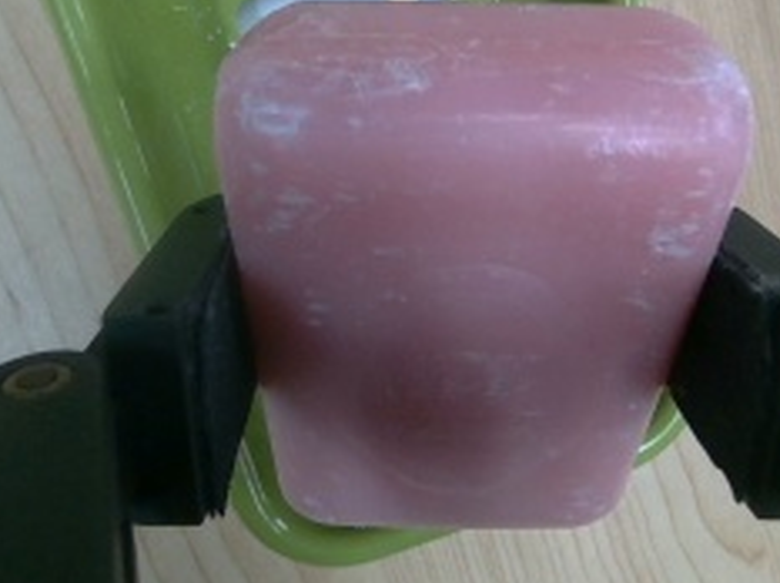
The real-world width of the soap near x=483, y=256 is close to 4.6 cm.
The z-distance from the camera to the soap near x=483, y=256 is 6.8 cm.
